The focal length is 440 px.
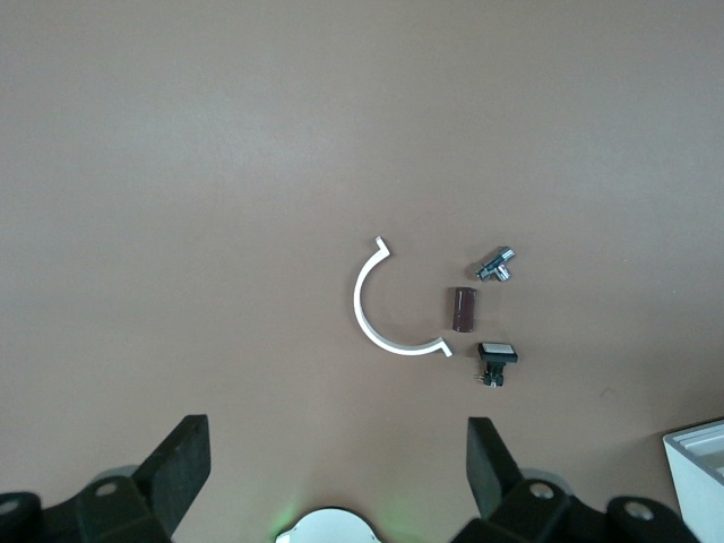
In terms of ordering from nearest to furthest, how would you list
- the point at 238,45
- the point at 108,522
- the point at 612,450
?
the point at 108,522, the point at 238,45, the point at 612,450

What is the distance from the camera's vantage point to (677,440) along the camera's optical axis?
0.638 m

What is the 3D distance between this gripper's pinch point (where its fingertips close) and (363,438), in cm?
55.4

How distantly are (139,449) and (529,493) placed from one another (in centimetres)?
76.0

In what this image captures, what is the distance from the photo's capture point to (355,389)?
0.671 m

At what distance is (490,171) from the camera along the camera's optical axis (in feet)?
1.997

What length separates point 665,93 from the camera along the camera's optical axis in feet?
1.908

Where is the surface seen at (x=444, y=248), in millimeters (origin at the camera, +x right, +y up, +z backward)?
(112, 40, -629)

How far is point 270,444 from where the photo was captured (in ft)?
2.274

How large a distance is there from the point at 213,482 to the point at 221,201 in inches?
17.78

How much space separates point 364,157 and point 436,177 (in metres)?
0.103

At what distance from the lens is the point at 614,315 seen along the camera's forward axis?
63.5cm

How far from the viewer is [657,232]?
613 millimetres

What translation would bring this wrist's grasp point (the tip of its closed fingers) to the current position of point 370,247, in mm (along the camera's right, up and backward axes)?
(17, 104, -469)

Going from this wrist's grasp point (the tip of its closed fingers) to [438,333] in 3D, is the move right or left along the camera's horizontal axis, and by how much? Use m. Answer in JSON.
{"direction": "right", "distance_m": 0.118}

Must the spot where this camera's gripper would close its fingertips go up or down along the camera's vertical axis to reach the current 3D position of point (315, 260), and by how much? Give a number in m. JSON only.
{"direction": "up", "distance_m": 0.085}

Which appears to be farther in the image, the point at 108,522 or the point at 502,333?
the point at 502,333

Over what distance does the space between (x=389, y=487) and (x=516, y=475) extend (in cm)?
64.4

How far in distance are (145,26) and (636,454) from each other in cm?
95.1

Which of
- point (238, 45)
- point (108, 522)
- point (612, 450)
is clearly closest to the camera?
point (108, 522)

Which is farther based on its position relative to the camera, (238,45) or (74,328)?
(74,328)

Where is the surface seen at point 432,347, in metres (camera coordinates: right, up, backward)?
(0.097, -0.103, -0.632)

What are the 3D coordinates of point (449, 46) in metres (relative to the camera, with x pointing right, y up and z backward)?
(0.113, 0.307, -0.584)

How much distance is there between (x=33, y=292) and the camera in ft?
2.190

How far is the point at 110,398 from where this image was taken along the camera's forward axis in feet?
2.270

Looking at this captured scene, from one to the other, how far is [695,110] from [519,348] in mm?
399

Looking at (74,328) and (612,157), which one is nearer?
(612,157)
